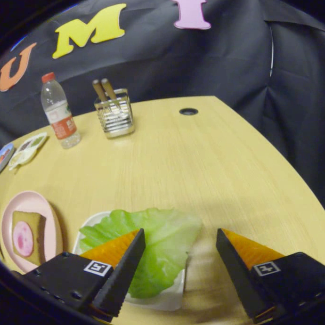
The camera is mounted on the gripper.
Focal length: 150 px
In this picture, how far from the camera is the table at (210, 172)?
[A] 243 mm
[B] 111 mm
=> A
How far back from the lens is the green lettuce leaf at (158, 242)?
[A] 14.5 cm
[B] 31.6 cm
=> A
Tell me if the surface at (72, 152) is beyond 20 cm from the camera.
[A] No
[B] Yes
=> B
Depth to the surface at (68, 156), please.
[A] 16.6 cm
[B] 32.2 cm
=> B
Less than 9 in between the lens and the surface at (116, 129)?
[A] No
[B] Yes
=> A
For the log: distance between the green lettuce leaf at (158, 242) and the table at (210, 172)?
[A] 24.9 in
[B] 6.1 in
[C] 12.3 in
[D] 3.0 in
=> B
